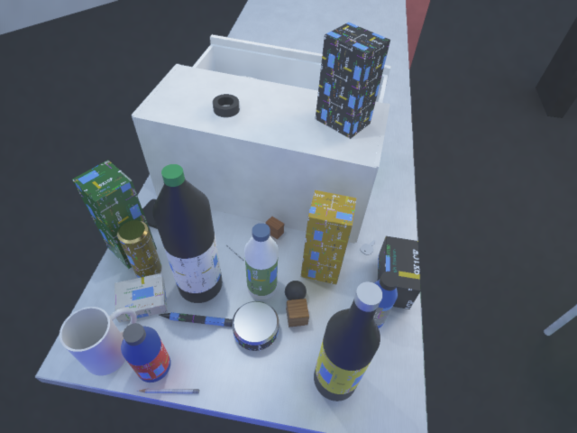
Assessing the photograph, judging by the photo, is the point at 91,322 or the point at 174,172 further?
the point at 91,322

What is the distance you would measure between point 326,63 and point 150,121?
0.35 metres

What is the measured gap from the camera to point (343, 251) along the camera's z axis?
2.366 ft

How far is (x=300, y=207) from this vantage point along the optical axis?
2.748 feet

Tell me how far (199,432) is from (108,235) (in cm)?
98.3

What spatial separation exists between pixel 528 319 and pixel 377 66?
1573mm

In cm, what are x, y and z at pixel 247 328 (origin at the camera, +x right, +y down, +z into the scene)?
(-7.3, 20.0, 70.7)

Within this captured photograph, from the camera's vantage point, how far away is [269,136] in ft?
2.46

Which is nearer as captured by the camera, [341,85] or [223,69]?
[341,85]

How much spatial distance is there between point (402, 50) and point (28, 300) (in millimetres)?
1827

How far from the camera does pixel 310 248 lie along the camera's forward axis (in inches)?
29.02

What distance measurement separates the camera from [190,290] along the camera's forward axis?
734 mm

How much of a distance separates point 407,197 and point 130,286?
661 mm

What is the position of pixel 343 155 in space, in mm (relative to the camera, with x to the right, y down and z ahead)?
(101, -111, 723)

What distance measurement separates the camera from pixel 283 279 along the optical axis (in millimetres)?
816

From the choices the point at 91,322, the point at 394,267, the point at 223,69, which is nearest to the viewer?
the point at 91,322

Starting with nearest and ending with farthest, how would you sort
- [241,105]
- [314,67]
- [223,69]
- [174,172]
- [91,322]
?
[174,172] → [91,322] → [241,105] → [314,67] → [223,69]

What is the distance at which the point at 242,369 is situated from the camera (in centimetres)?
69.6

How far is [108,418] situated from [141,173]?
126.0cm

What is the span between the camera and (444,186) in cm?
225.8

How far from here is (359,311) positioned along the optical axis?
1.553 ft

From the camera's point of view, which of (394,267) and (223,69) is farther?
(223,69)

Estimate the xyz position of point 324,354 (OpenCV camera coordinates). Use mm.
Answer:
(52, 200, 576)
